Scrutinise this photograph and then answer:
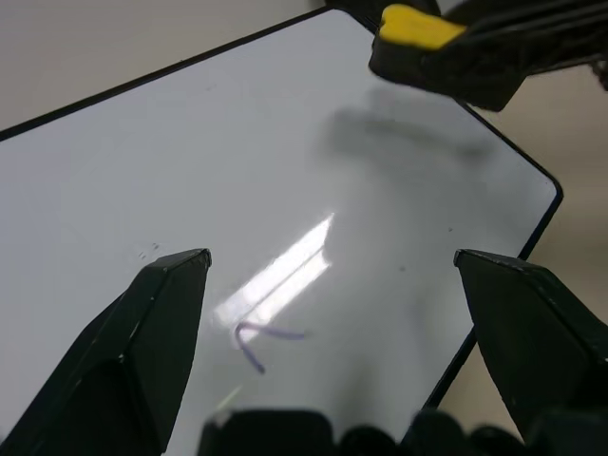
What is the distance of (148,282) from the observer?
0.073 m

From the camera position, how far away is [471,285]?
0.320 ft

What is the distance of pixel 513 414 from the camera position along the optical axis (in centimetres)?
7.6

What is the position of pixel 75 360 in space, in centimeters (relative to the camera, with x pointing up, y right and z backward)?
(-2.1, -3.6, -5.9)

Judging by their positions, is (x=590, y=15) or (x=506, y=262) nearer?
(x=506, y=262)

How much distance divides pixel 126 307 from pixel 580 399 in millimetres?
79

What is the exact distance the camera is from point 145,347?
0.064 metres

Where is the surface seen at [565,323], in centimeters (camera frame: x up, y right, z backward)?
(-1.6, 4.5, -6.4)

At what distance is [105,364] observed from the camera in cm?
5.8

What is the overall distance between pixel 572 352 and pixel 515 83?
116 mm

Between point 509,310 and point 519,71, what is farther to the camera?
point 519,71

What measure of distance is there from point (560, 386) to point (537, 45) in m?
0.117

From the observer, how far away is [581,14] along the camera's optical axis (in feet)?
0.396

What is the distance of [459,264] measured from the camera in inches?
4.24

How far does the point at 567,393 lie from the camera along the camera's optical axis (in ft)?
0.206

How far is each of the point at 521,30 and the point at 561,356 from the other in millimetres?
114

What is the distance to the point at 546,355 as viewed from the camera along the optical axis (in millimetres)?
68

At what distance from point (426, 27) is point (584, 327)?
0.435 ft

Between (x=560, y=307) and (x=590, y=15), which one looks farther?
(x=590, y=15)

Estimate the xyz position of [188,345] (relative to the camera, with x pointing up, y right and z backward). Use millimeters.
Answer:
(-26, -26, -85)

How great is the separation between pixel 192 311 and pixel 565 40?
0.480ft
